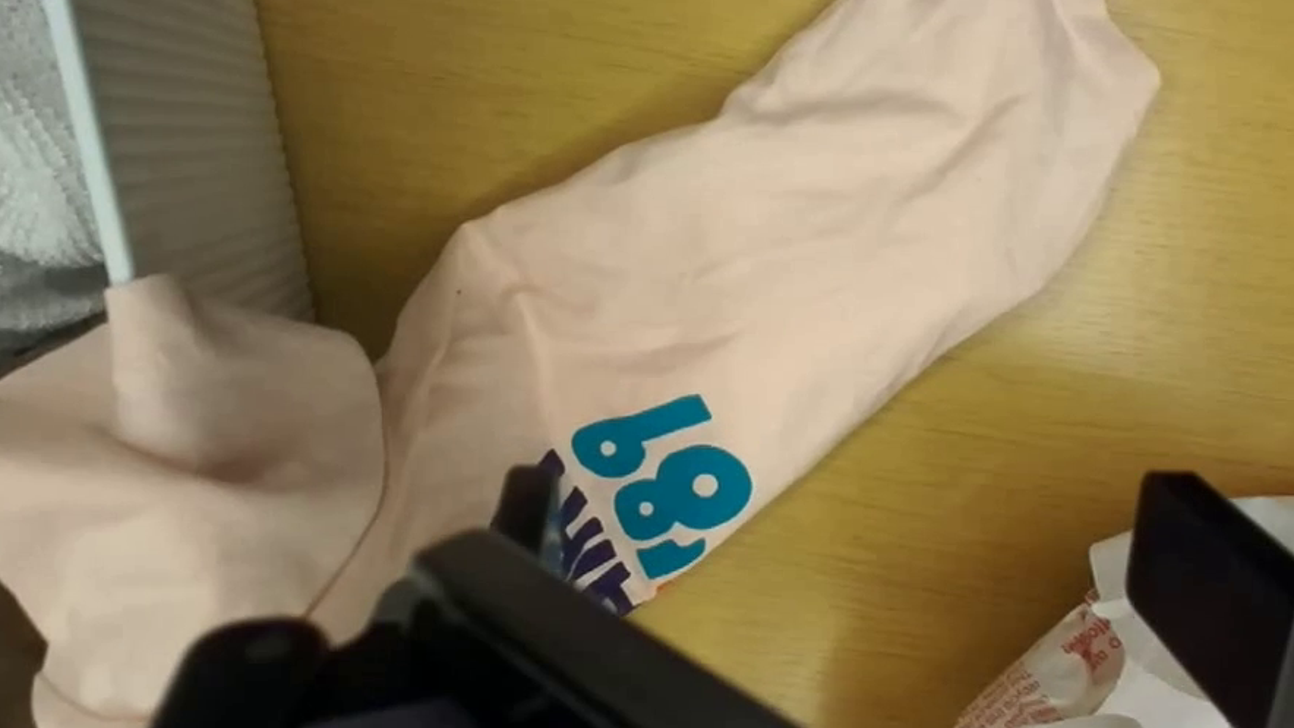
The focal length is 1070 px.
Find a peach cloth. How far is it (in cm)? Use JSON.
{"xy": [731, 283], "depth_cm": 36.9}
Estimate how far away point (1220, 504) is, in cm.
14.8
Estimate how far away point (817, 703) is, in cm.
43.4
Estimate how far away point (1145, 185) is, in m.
0.388
